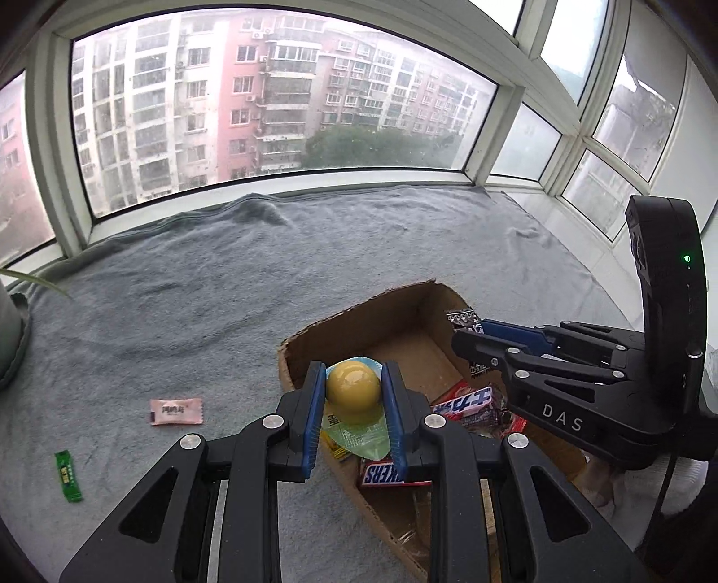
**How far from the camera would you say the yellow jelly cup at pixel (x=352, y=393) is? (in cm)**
approx. 11.1 cm

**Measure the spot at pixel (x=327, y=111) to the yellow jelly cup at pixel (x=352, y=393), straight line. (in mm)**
approx. 442 mm

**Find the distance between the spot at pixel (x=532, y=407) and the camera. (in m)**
approx. 0.092 m

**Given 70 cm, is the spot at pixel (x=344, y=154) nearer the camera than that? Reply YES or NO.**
YES

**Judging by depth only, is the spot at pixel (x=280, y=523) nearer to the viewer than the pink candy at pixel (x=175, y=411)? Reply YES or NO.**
YES

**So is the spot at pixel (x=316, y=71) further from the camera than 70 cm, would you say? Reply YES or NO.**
NO

